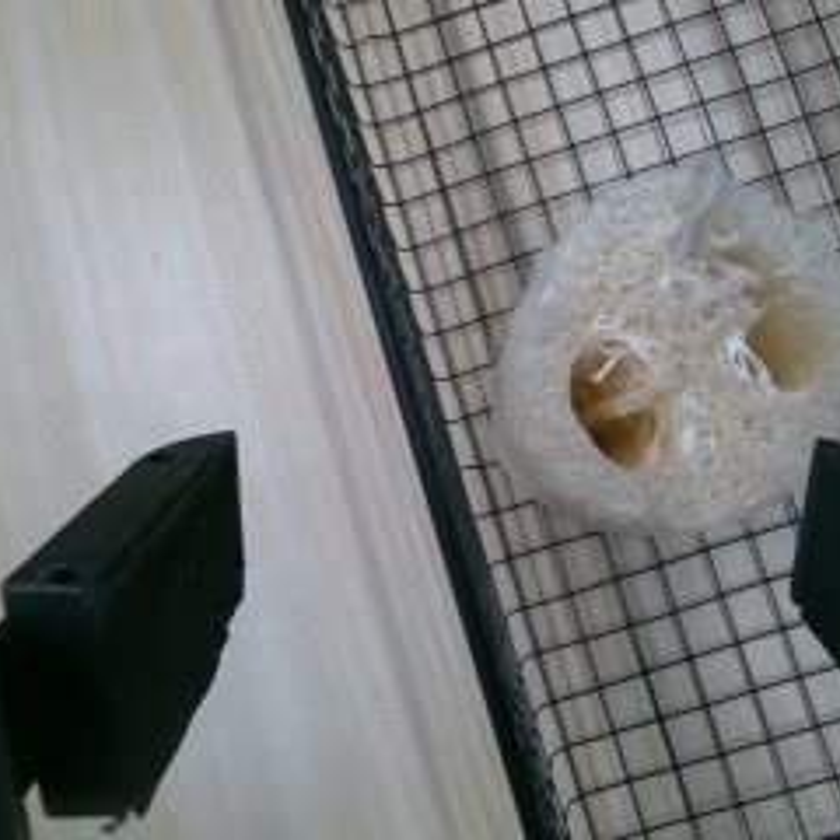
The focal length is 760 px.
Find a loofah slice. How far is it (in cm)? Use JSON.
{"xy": [680, 376], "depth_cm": 13.2}
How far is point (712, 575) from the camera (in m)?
0.204
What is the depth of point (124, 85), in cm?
23.3
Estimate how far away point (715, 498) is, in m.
0.133
